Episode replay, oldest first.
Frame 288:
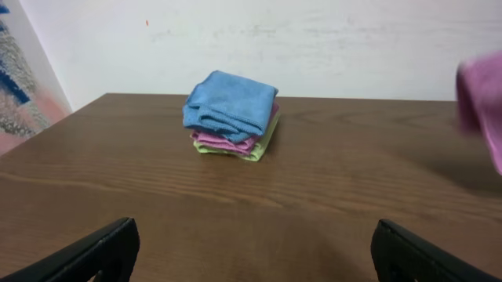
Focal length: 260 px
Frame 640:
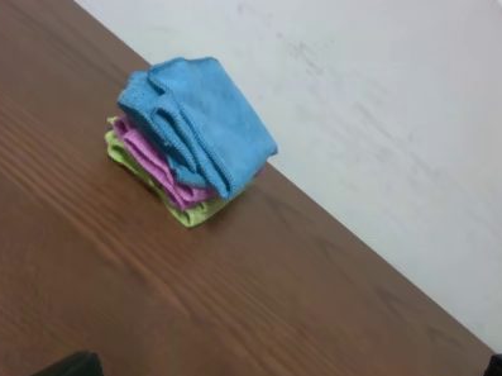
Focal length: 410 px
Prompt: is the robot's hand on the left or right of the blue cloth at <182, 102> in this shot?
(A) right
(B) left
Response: A

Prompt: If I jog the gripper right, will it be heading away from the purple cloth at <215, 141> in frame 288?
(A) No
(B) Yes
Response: B

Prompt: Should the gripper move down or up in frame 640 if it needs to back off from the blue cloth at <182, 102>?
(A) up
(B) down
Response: B

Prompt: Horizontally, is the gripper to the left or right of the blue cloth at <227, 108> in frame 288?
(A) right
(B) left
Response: A

